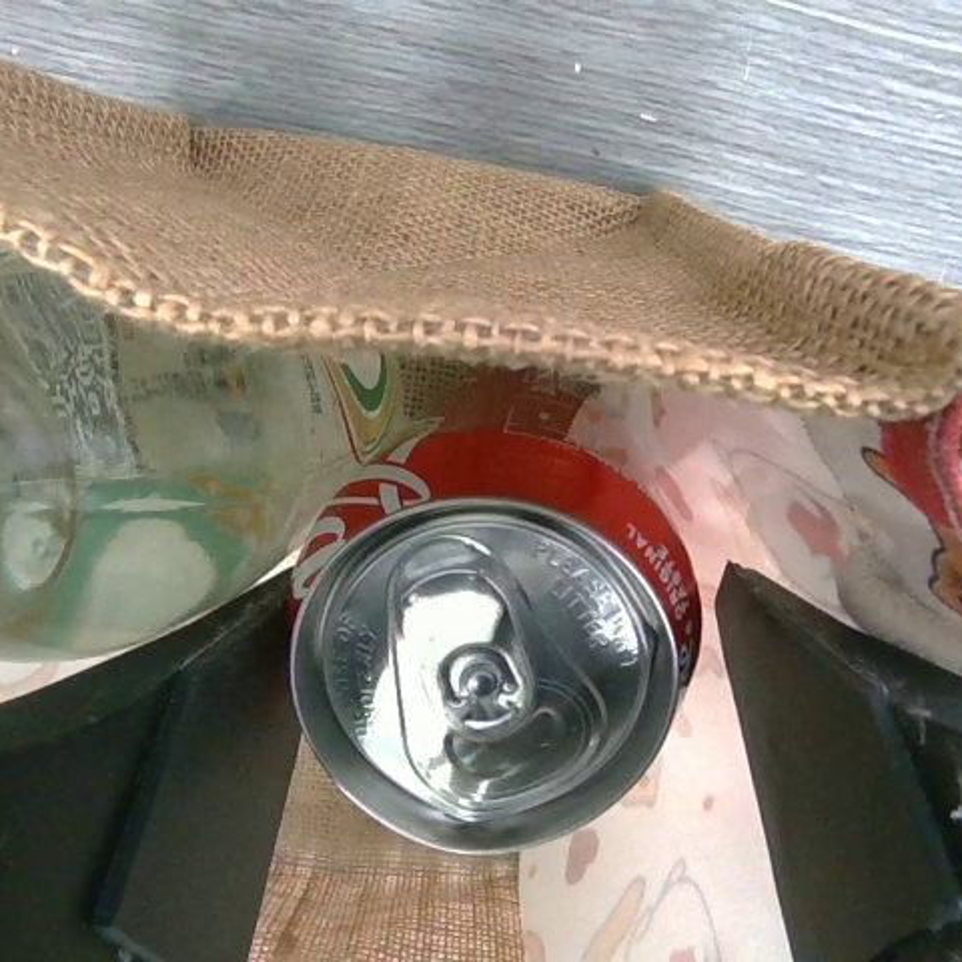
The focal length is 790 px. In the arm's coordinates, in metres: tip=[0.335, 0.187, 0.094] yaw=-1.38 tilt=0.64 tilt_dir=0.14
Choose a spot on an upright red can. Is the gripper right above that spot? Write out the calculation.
Upright red can: pixel (486, 672)
Where the gripper would land: (518, 584)
Offset right in the image ≈ -0.006 m
Offset up in the image ≈ 0.000 m
Image right, in the arm's axes = (cos(yaw), sin(yaw)) = (cos(-1.38), sin(-1.38)) = (0.190, -0.982)
Image up, in the arm's axes = (-sin(yaw), cos(yaw)) = (0.982, 0.190)
Move = offset right * image right + offset up * image up = -0.006 * (0.190, -0.982) + 0.000 * (0.982, 0.190) = (-0.001, 0.006) m
New position = tip + move = (0.335, 0.187) + (-0.001, 0.006) = (0.334, 0.193) m
Length of the move = sqrt((-0.001)^2 + 0.006^2) = 0.006 m
Lined up (within 0.02 m)? 0.006 < 0.02, so yes
